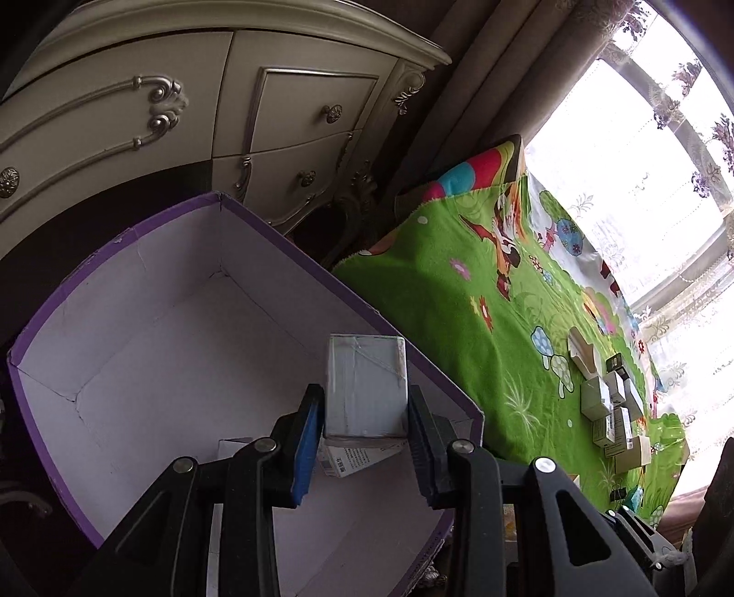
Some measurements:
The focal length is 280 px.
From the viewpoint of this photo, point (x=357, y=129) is 395 millimetres away.
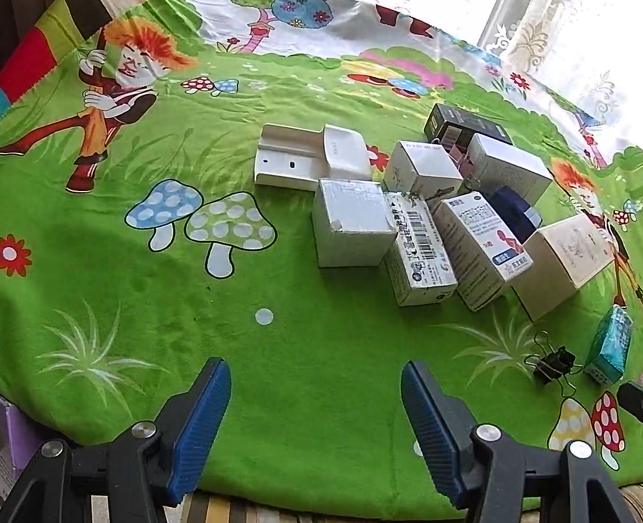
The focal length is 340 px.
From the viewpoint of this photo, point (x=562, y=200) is 331 millimetres away.
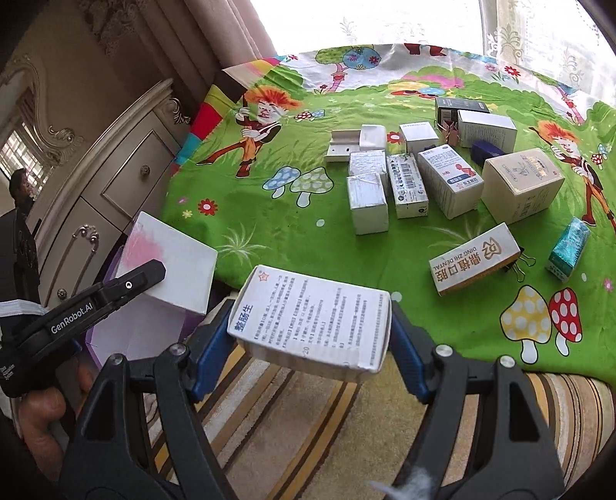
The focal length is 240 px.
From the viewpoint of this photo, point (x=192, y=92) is 470 millimetres away.
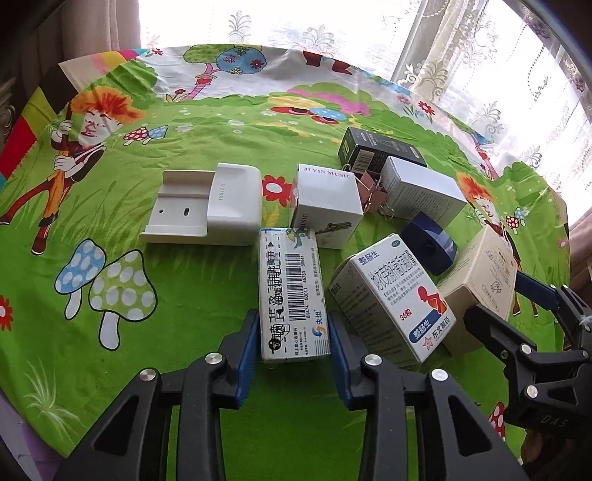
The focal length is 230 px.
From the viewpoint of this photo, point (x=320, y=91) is 326 millimetres away.
